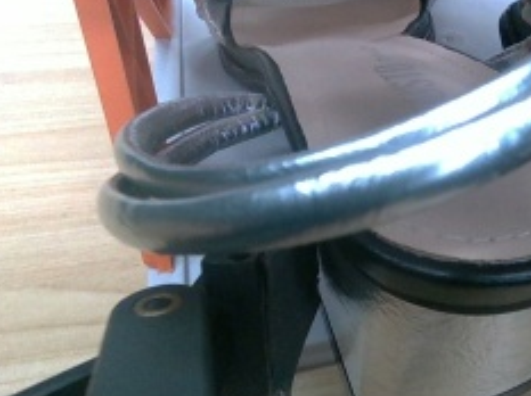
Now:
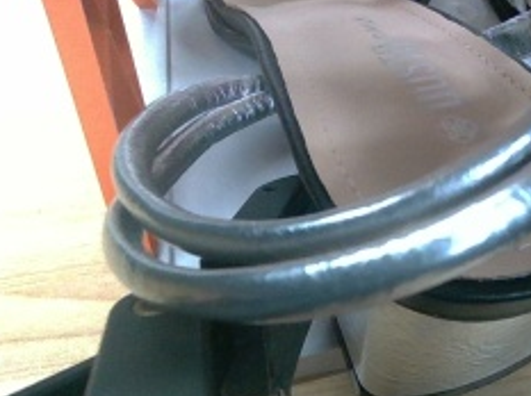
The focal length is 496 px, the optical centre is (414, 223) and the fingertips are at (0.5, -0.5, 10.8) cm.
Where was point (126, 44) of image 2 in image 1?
[149, 68]
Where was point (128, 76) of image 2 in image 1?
[149, 96]
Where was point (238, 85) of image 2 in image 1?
[245, 101]
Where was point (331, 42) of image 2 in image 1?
[336, 65]
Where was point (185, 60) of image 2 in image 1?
[197, 85]
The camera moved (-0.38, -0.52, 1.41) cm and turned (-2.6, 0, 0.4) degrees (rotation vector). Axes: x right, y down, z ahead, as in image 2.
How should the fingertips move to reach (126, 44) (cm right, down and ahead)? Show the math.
In image 1: (149, 68)
Lens distortion: small
Without the rotation = (149, 68) rotated by (2.6, 0, -0.4) degrees = (144, 45)
Shift in x = 144 - 126 = 18 px
Pixels from centre = 144 - 414 = -270 px
Depth = (focal length * move right - pixels from centre * move ahead) / shift = (496 * (-0.38) - (-270) * 1.41) / 18 = (-188.48 - (-380.7)) / 18 = 192.22 / 18 = 10.7 cm
Right of the camera = (x - centre x) * depth / focal length = (126 - 414) * 10.7 / 496 = -6.2 cm
Down from the camera = (y - centre y) * depth / focal length = (44 - 223) * 10.7 / 496 = -3.9 cm
From the fingertips = (right, down, depth) - fingertips = (-6.2, -3.9, 10.7) - (0.5, -0.5, 10.8) = (-6.7, -3.4, -0.1) cm
Between the fingers? no
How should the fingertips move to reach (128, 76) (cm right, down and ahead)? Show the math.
In image 1: (149, 96)
Lens distortion: small
Without the rotation = (149, 96) rotated by (2.6, 0, -0.4) degrees = (145, 74)
Shift in x = 145 - 128 = 17 px
Pixels from centre = 145 - 414 = -269 px
Depth = (focal length * move right - pixels from centre * move ahead) / shift = (496 * (-0.38) - (-269) * 1.41) / 17 = (-188.48 - (-379.29)) / 17 = 190.81 / 17 = 11.2 cm
Right of the camera = (x - centre x) * depth / focal length = (128 - 414) * 11.2 / 496 = -6.5 cm
Down from the camera = (y - centre y) * depth / focal length = (76 - 223) * 11.2 / 496 = -3.3 cm
From the fingertips = (right, down, depth) - fingertips = (-6.5, -3.3, 11.2) - (0.5, -0.5, 10.8) = (-7.0, -2.8, 0.4) cm
Between the fingers? no
